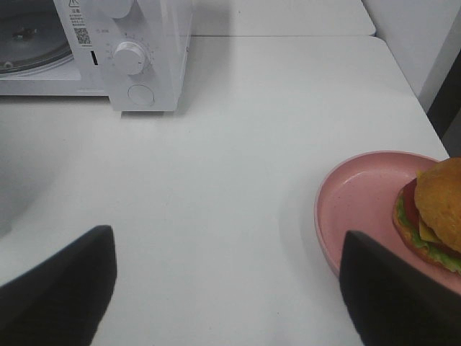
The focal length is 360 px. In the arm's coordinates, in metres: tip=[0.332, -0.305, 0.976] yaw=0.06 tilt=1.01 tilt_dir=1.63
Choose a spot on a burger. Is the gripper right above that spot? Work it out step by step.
Burger: pixel (438, 214)
Where the gripper would land: below the picture
Gap right in the picture ≈ 0.191 m
Gap up in the picture ≈ 0.109 m
Picture right, in the arm's axes = (cos(yaw), sin(yaw)) = (cos(0.06), sin(0.06)) = (0.998, 0.060)
Picture up, in the arm's axes = (-sin(yaw), cos(yaw)) = (-0.060, 0.998)
Move = gap right · picture right + gap up · picture up = 0.191 · (0.998, 0.060) + 0.109 · (-0.060, 0.998) = (0.184, 0.120) m
New position = tip + move = (0.332, -0.305) + (0.184, 0.120) = (0.516, -0.185) m
Distance to move = √(0.184² + 0.120²) = 0.220 m
Lined up (within 0.02 m)? 0.220 ≥ 0.02, so no
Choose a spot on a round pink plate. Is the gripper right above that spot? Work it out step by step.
Round pink plate: pixel (360, 201)
Where the gripper would land: below the picture
Gap right in the picture ≈ 0.154 m
Gap up in the picture ≈ 0.161 m
Picture right, in the arm's axes = (cos(yaw), sin(yaw)) = (cos(0.06), sin(0.06)) = (0.998, 0.060)
Picture up, in the arm's axes = (-sin(yaw), cos(yaw)) = (-0.060, 0.998)
Move = gap right · picture right + gap up · picture up = 0.154 · (0.998, 0.060) + 0.161 · (-0.060, 0.998) = (0.144, 0.170) m
New position = tip + move = (0.332, -0.305) + (0.144, 0.170) = (0.476, -0.135) m
Distance to move = √(0.144² + 0.170²) = 0.223 m
Lined up (within 0.02 m)? 0.223 ≥ 0.02, so no
